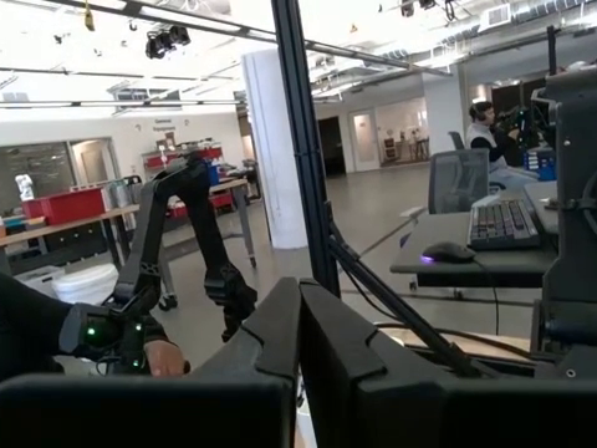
Pixel (353, 174) or pixel (526, 255), which one's closer?
Pixel (526, 255), it seems.
Measure the straight-line distance from pixel (559, 299) to pixel (417, 423).
Around 0.37 metres, point to point.
Less than 1 metre from the camera: is that where pixel (45, 227) is? Return a boolean.
False
How far is pixel (559, 299) beyond pixel (417, 423) as seen from the camera?
Depth difference is 0.31 metres.
What distance separates pixel (421, 130) from the camera?
It's 5.33 metres away.
Camera-to-pixel (276, 253) range?
The depth is 4.59 metres.
Quick check: how far is pixel (276, 253) from pixel (353, 174)?
roughly 1.72 metres
